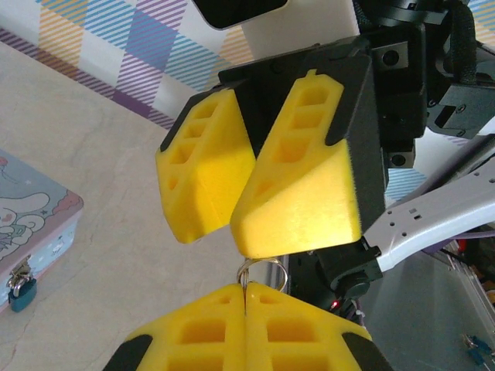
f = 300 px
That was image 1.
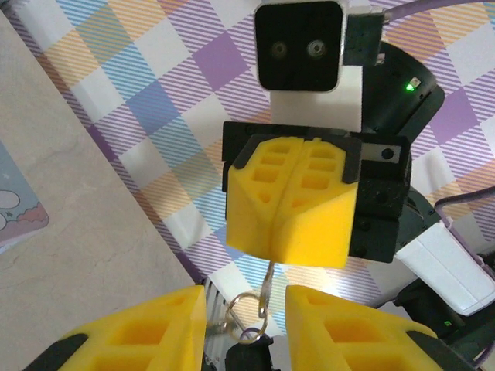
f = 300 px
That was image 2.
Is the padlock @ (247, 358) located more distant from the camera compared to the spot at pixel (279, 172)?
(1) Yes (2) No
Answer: (1) Yes
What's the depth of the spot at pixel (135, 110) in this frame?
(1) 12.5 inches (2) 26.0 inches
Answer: (2) 26.0 inches
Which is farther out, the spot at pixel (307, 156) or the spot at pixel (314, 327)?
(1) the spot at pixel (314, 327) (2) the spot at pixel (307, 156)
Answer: (2) the spot at pixel (307, 156)
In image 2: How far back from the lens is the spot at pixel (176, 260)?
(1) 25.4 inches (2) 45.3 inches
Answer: (1) 25.4 inches
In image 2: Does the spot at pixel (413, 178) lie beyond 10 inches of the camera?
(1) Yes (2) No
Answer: (1) Yes
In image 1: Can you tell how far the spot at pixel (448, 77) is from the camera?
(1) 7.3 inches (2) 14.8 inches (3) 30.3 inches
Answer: (1) 7.3 inches
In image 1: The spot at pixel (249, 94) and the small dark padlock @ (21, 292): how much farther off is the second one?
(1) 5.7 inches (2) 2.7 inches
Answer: (1) 5.7 inches
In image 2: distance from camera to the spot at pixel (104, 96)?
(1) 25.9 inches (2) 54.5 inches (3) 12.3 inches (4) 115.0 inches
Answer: (1) 25.9 inches
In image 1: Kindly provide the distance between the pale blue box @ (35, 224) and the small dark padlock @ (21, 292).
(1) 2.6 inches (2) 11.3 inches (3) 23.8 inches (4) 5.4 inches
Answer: (1) 2.6 inches
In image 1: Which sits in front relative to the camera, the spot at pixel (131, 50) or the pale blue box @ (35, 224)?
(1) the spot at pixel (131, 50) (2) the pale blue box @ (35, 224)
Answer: (2) the pale blue box @ (35, 224)
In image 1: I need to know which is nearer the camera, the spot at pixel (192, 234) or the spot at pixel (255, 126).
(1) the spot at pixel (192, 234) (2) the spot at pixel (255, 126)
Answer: (1) the spot at pixel (192, 234)
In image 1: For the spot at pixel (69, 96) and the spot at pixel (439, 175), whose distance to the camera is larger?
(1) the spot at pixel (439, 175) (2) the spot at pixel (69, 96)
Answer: (1) the spot at pixel (439, 175)
